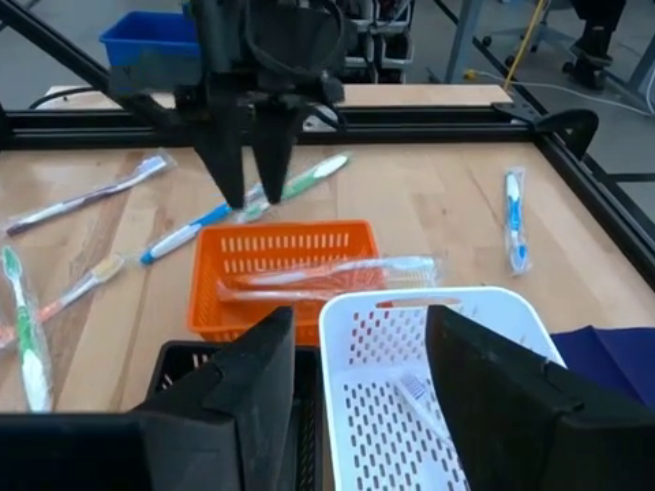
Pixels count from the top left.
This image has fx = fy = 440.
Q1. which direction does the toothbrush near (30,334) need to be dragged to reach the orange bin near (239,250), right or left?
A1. Right

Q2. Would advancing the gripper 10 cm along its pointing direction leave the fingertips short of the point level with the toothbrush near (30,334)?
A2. Yes

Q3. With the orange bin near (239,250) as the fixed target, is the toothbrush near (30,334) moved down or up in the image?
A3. Up

